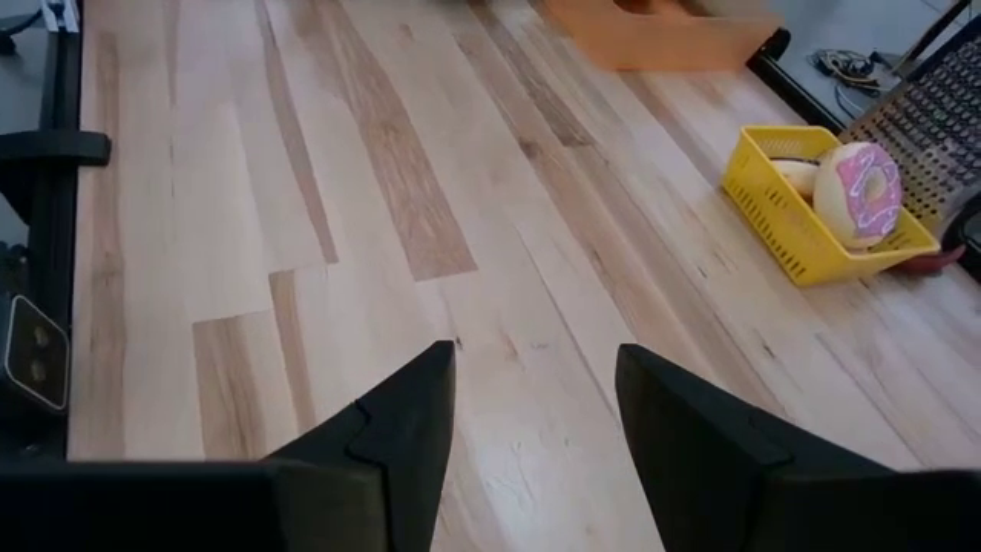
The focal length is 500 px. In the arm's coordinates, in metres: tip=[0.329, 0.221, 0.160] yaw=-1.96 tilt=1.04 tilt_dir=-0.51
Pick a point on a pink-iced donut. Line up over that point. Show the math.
Pink-iced donut: at (856, 183)
Going straight down, the gripper lands at: (440, 532)
Gap right in the picture ≈ 0.289 m
Gap up in the picture ≈ 0.236 m
Picture right, in the arm's axes = (cos(yaw), sin(yaw)) = (cos(-1.96), sin(-1.96)) = (-0.379, -0.925)
Picture up, in the arm's axes = (-sin(yaw), cos(yaw)) = (0.925, -0.379)
Move = gap right * picture right + gap up * picture up = 0.289 * (-0.379, -0.925) + 0.236 * (0.925, -0.379) = (0.109, -0.357) m
New position = tip + move = (0.329, 0.221) + (0.109, -0.357) = (0.438, -0.136) m
Distance to move = sqrt(0.109^2 + (-0.357)^2) = 0.373 m
Lined up already (within 0.02 m)? 0.373 >= 0.02, so no
